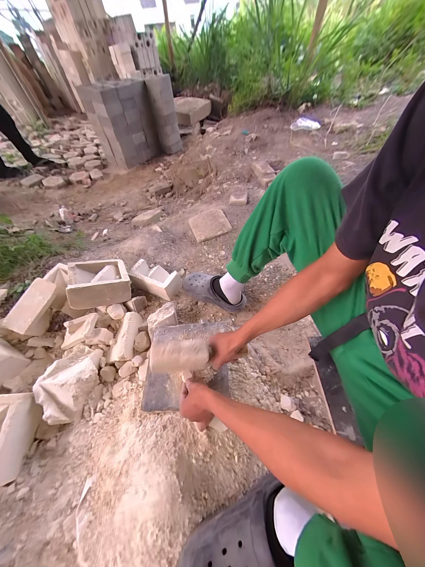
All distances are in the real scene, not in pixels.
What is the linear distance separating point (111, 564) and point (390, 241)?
74.3 cm

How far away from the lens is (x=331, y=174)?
35.3cm

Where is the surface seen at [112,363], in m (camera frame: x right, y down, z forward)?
(-0.342, 0.273, 0.620)

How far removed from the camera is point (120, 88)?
67.29 inches

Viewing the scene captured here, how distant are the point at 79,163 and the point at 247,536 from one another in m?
3.03

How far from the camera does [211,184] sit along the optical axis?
4.589 feet

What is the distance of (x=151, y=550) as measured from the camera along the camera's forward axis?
0.33 m

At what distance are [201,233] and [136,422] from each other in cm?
79.8

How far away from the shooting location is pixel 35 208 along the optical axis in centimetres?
168.6

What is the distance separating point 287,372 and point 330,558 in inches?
14.39

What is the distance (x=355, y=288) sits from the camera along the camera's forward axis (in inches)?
13.78

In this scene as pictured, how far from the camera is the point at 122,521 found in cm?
36.9

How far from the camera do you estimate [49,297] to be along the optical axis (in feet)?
2.20

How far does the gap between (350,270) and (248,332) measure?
23.4 cm

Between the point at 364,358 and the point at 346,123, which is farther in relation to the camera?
the point at 346,123

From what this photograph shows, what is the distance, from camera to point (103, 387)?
0.59 meters

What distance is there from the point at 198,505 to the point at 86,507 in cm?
28.6

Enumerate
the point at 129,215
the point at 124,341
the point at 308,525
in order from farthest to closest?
the point at 129,215, the point at 124,341, the point at 308,525

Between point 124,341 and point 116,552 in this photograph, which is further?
point 124,341

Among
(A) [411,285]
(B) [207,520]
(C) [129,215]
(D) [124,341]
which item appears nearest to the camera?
(A) [411,285]

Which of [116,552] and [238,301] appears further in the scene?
[238,301]

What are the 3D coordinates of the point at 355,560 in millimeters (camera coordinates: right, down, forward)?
(155, 298, 195)

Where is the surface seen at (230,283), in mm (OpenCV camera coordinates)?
(63, 0, 637)
